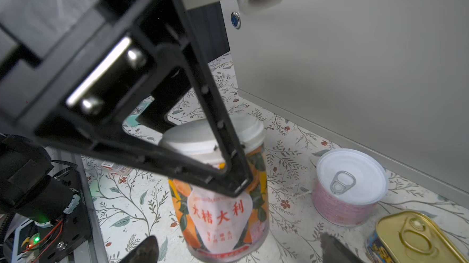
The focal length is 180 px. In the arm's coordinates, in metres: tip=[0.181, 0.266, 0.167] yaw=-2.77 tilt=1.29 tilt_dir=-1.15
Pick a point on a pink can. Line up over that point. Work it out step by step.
Pink can: pixel (351, 180)
Spot straight below the gripper: (243, 255)
Gap right in the picture ≈ 0.117 m
Gap up in the picture ≈ 0.089 m
Picture right, in the arm's axes = (cos(yaw), sin(yaw)) = (cos(-2.77), sin(-2.77)) = (-0.932, -0.363)
Picture up, in the arm's axes = (-sin(yaw), cos(yaw)) = (0.363, -0.932)
Move = gap right * picture right + gap up * picture up = 0.117 * (-0.932, -0.363) + 0.089 * (0.363, -0.932) = (-0.077, -0.125) m
New position = tip + move = (0.181, 0.266) + (-0.077, -0.125) = (0.104, 0.141) m
Distance to move = sqrt((-0.077)^2 + (-0.125)^2) = 0.147 m
Lined up before the move (within 0.02 m)? 0.147 >= 0.02, so no
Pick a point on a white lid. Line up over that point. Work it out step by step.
White lid: pixel (346, 159)
Spot straight below the gripper: (243, 255)
Gap right in the picture ≈ 0.123 m
Gap up in the picture ≈ 0.117 m
Picture right, in the arm's axes = (cos(yaw), sin(yaw)) = (cos(-2.77), sin(-2.77)) = (-0.932, -0.363)
Picture up, in the arm's axes = (-sin(yaw), cos(yaw)) = (0.363, -0.932)
Move = gap right * picture right + gap up * picture up = 0.123 * (-0.932, -0.363) + 0.117 * (0.363, -0.932) = (-0.072, -0.154) m
New position = tip + move = (0.181, 0.266) + (-0.072, -0.154) = (0.109, 0.112) m
Distance to move = sqrt((-0.072)^2 + (-0.154)^2) = 0.170 m
Lined up before the move (within 0.02 m)? 0.170 >= 0.02, so no
